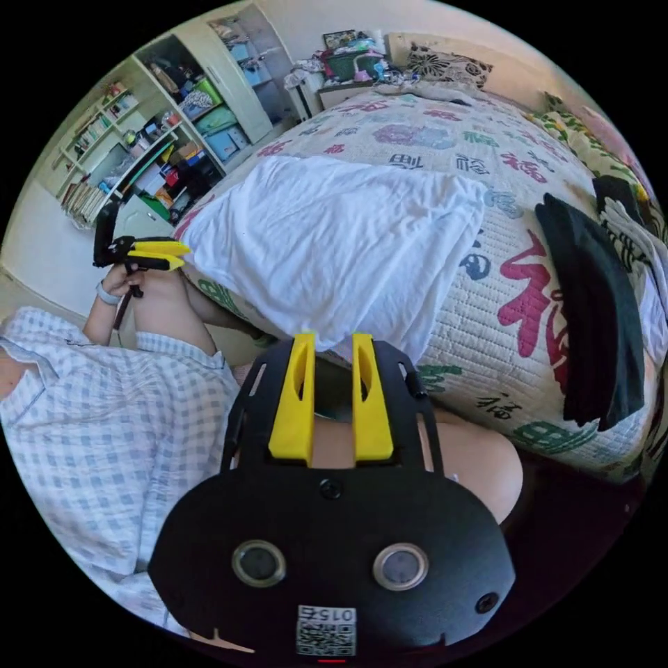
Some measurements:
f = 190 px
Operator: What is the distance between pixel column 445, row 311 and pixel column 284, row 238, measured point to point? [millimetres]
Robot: 217mm
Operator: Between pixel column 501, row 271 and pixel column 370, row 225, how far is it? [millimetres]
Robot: 156mm
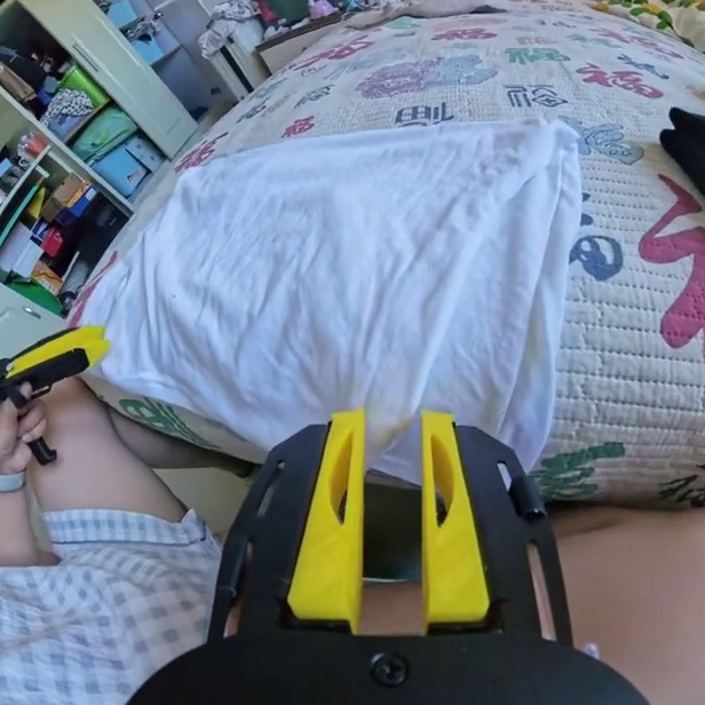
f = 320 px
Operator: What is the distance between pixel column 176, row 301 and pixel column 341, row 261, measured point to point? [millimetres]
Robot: 169mm
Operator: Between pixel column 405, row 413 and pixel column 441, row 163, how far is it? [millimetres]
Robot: 190mm
